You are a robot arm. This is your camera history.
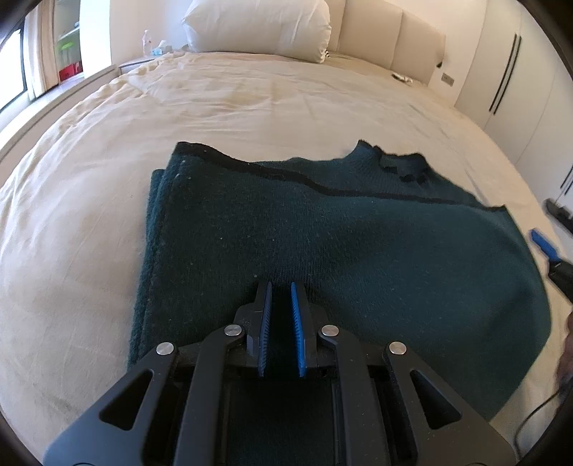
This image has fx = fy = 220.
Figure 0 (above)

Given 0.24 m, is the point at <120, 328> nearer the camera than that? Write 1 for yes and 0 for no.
1
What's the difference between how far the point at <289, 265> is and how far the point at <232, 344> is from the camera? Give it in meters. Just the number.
0.056
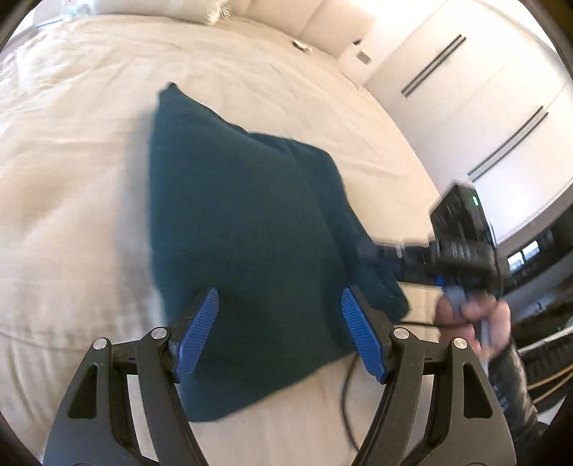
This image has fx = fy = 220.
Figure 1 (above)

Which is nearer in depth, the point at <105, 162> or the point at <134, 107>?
point at <105, 162>
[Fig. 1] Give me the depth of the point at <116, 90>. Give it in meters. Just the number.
0.298
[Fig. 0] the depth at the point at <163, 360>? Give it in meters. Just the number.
0.058
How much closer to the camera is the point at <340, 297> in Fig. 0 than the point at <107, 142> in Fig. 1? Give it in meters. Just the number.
0.124
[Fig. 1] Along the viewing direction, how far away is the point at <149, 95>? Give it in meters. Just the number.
0.339
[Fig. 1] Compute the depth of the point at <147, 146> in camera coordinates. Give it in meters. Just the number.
0.281
